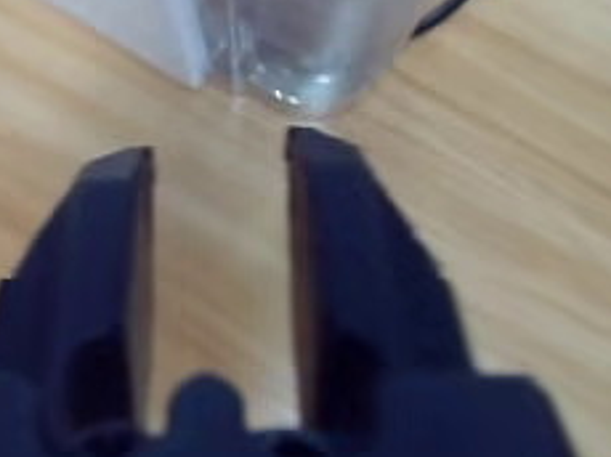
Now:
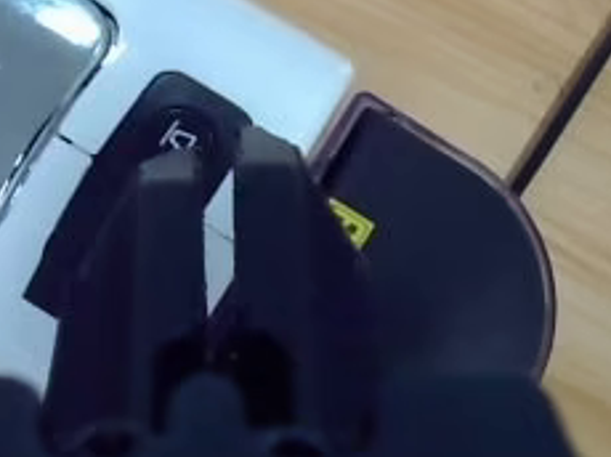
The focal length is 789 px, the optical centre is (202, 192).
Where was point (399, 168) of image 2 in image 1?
out of view
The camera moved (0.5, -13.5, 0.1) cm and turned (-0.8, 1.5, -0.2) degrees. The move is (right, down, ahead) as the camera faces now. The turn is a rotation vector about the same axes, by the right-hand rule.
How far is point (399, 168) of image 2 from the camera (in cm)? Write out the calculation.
Same point in image 1: out of view, so can't triangulate
Depth ~ 18.6 cm
